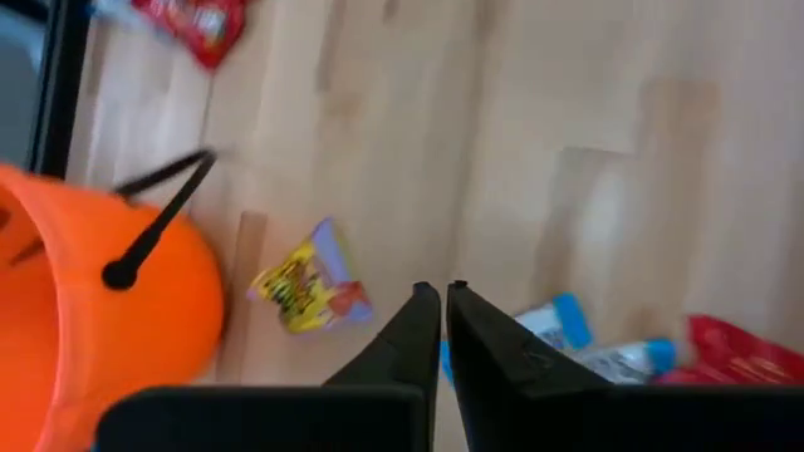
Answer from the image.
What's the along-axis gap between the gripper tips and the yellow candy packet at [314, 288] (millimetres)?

About 150 mm along the axis.

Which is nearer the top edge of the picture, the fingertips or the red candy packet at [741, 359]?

The fingertips are nearer the top of the picture than the red candy packet at [741, 359].

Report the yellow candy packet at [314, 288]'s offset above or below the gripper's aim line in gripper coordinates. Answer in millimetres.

You'd move 77 mm down.

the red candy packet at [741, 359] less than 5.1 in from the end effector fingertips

no

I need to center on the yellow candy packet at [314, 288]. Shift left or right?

My answer: left.

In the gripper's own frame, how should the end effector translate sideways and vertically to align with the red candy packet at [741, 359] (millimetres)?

Move the gripper 177 mm right and 89 mm down.

